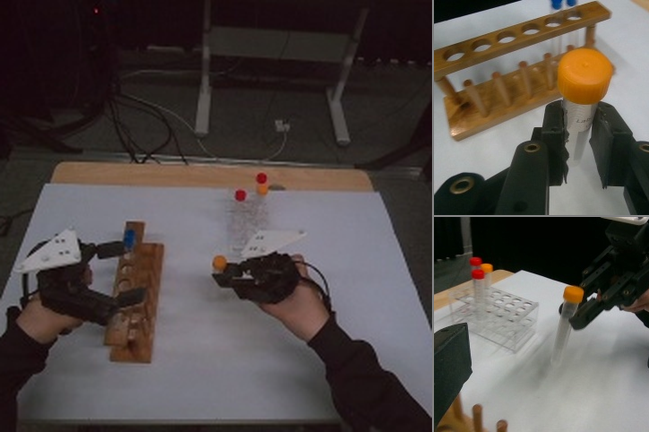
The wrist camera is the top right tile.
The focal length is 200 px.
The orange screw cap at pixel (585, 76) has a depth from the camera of 2.2 inches.
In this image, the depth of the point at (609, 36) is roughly 13.7 inches.
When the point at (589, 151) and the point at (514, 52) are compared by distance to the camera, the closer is the point at (589, 151).
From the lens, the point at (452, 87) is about 9.7 inches away.
